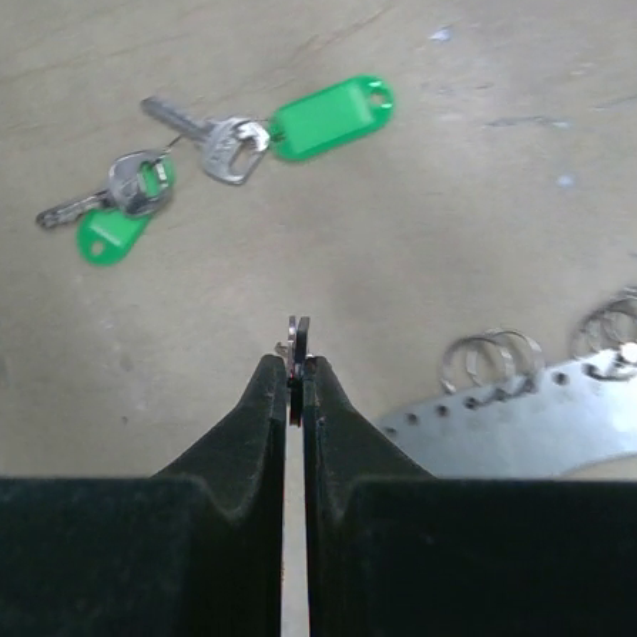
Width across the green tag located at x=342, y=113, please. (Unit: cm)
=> approx. 2.1 cm
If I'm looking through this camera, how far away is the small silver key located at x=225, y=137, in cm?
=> approx. 23.1 cm
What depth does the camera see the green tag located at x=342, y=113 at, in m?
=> approx. 0.226 m
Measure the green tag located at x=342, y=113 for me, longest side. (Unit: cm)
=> approx. 4.6 cm
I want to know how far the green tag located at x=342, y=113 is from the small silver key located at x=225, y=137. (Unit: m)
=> approx. 0.044 m
